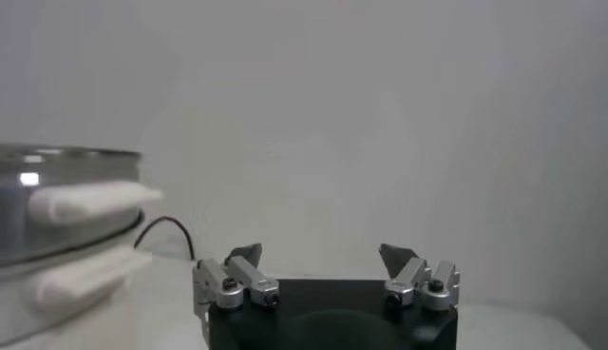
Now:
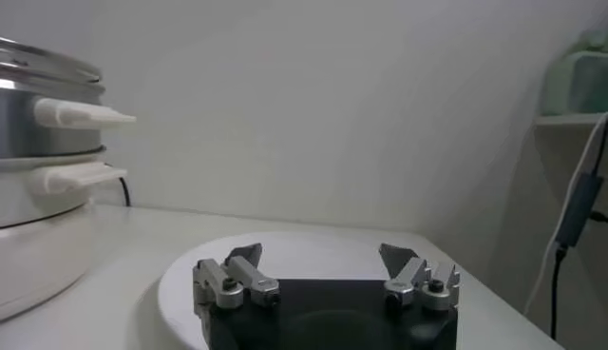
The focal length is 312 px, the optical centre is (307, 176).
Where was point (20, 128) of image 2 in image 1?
[7, 232]
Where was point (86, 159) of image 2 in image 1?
[105, 247]
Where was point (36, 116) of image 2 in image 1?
[31, 213]
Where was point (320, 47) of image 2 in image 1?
[398, 73]
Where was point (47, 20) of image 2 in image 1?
[125, 78]
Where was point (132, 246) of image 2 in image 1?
[179, 324]
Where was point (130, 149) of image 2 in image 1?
[194, 199]
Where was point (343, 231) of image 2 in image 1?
hidden
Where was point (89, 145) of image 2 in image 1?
[110, 229]
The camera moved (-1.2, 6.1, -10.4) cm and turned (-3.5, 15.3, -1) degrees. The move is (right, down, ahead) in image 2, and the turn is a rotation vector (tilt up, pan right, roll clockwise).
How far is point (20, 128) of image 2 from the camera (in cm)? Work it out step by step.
Same point in image 1: (7, 232)
Lens distortion: small
Corrected for the turn = (7, 232) rotated by (3.5, -15.3, 1) degrees = (-212, 223)
Parallax in x = -212 - 20 = -232 px
Pixels from centre = -212 - 307 = -519 px
Depth = (focal length · move right - pixels from centre · move ahead) / parallax = (312 · (-1.2) - (-519) · (-10.4)) / (-232) = (-374.4 - 5397.6) / (-232) = -5772 / (-232) = 24.9 cm
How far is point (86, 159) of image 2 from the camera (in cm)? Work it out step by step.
Same point in image 1: (105, 247)
Lens distortion: small
Corrected for the turn = (105, 247) rotated by (3.5, -15.3, 1) degrees = (-39, 237)
Parallax in x = -39 - 86 = -125 px
Pixels from centre = -39 - 307 = -346 px
Depth = (focal length · move right - pixels from centre · move ahead) / parallax = (312 · (-1.2) - (-346) · (-10.4)) / (-125) = (-374.4 - 3598.4) / (-125) = -3972.8 / (-125) = 31.8 cm
